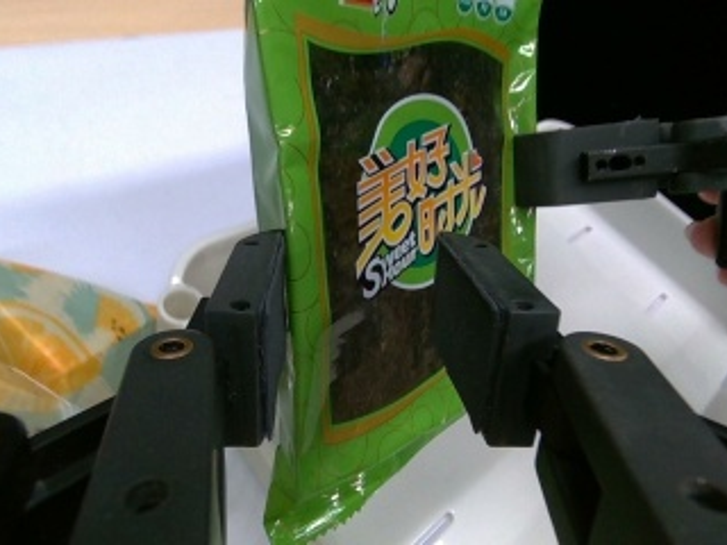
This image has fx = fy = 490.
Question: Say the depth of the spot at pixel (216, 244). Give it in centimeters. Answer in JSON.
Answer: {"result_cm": 18.8}

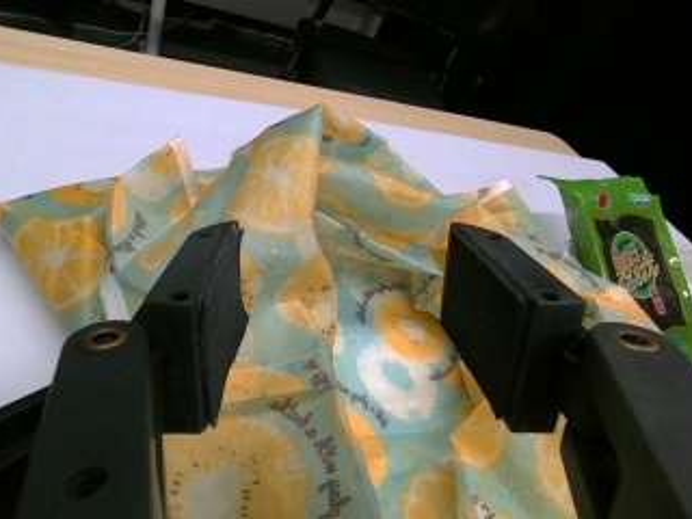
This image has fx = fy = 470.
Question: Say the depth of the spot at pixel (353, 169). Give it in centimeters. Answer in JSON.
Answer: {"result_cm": 23.3}

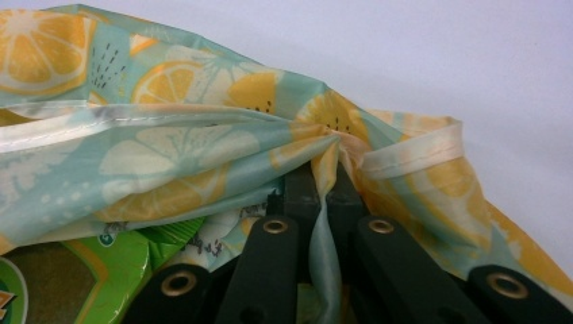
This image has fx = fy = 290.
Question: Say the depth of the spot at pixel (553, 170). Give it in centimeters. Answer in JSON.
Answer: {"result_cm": 10.2}

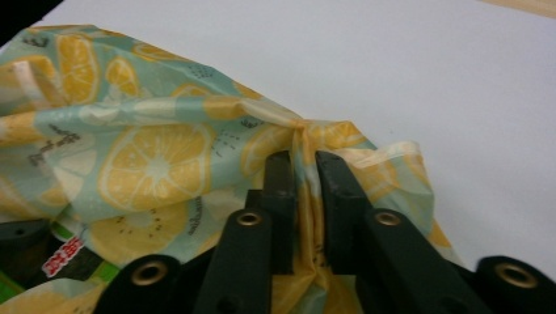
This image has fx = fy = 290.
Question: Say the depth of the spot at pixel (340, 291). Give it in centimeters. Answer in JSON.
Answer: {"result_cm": 7.9}

